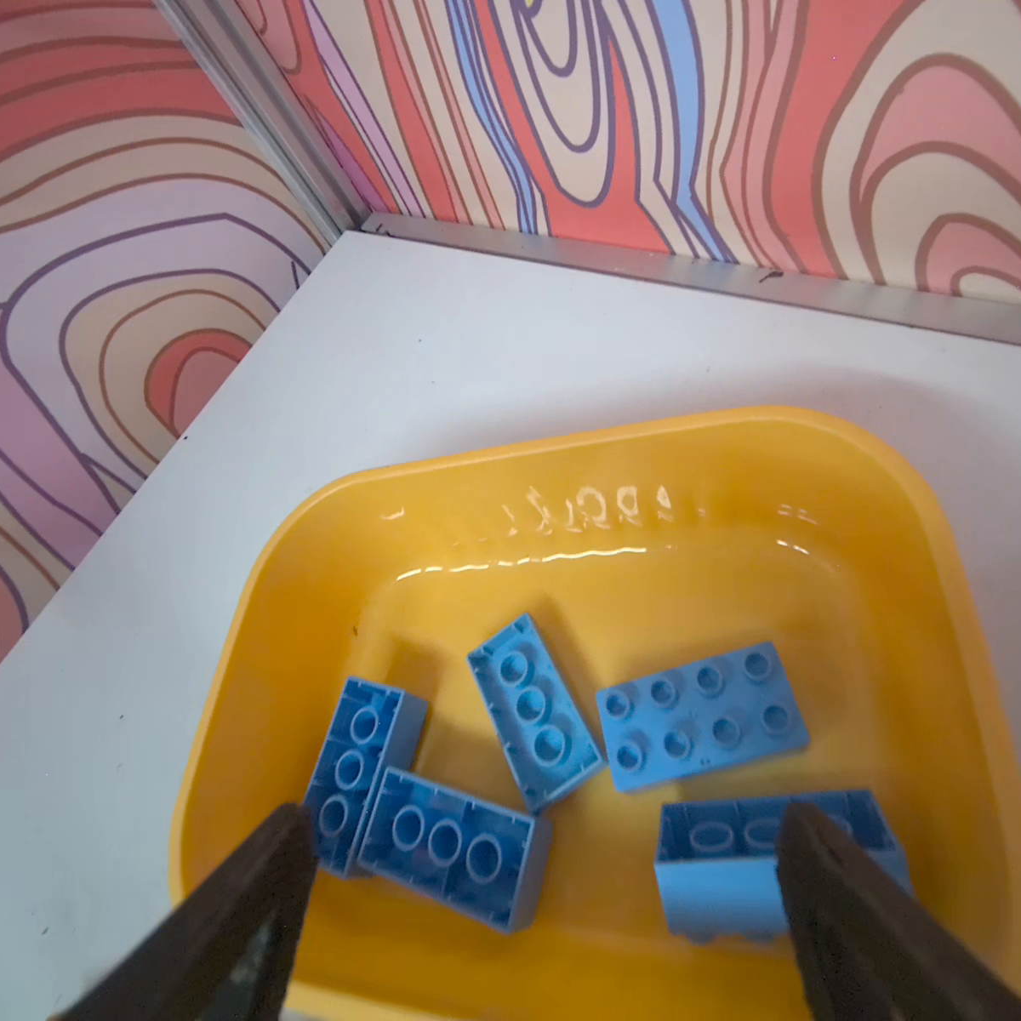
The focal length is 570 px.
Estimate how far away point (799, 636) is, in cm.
20.6
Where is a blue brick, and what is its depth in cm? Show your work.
Location: (453, 845)
Opposite edges: (368, 821), (542, 881)
Apparent size = √((542 − 368)² + (881 − 821)²) = 184 px
Actual size ≈ 6.7 cm
Distance from the camera = focal length × actual size ÷ apparent size = 570 × 6.7 ÷ 184 = 20.8 cm
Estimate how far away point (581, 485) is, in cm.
22.3
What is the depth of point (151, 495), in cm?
41.3
